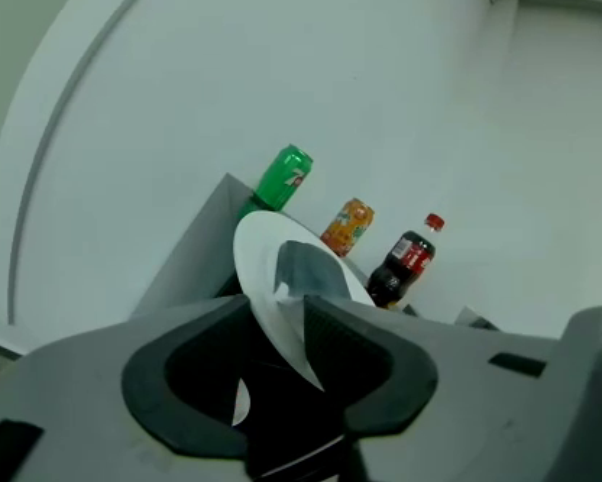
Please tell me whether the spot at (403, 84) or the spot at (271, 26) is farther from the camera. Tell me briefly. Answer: That would be the spot at (403, 84).
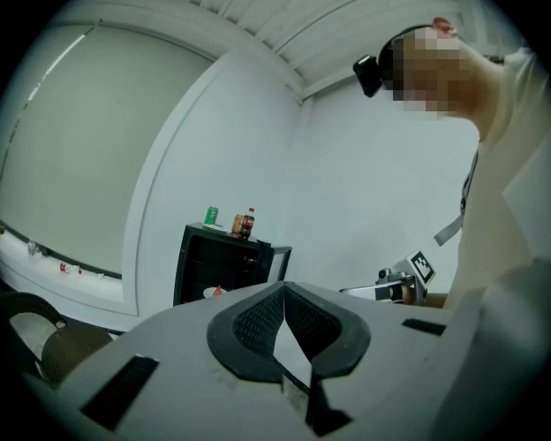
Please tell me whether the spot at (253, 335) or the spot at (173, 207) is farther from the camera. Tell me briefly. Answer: That would be the spot at (173, 207).
